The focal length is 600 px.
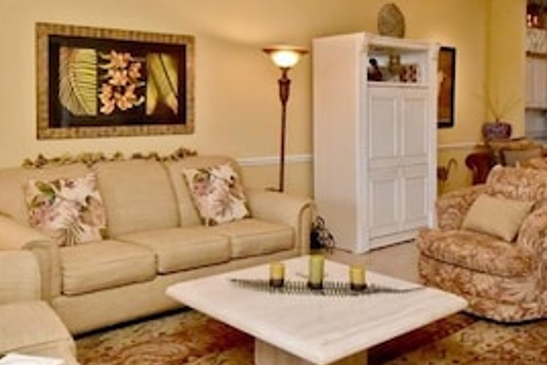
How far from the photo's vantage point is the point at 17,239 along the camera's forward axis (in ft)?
9.78

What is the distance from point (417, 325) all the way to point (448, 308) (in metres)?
0.25

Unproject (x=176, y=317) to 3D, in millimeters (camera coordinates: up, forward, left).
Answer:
(-810, 3676, 601)

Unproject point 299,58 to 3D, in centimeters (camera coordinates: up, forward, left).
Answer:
(107, 505, -20)

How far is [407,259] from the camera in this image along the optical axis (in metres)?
5.14

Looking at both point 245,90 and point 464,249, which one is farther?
point 245,90

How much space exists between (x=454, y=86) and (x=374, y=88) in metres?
2.19

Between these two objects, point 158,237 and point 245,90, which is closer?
point 158,237

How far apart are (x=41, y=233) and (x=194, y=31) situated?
2.06 m

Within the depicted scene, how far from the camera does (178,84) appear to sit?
456 centimetres

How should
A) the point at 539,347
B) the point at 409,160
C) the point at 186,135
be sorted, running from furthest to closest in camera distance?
the point at 409,160 → the point at 186,135 → the point at 539,347

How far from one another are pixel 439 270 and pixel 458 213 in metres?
0.47

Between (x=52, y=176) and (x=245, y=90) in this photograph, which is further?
(x=245, y=90)

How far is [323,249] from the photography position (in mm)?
5397

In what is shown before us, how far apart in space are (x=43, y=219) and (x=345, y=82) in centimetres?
288

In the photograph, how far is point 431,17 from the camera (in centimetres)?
678

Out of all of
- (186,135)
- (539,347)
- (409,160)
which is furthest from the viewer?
(409,160)

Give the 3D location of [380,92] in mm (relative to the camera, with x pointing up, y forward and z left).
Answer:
(821, 5418, -947)

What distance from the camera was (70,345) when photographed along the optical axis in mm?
2205

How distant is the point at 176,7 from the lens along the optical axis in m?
4.49

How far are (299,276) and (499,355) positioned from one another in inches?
43.5

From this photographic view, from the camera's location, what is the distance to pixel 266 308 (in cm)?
274

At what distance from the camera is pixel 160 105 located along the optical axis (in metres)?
4.46
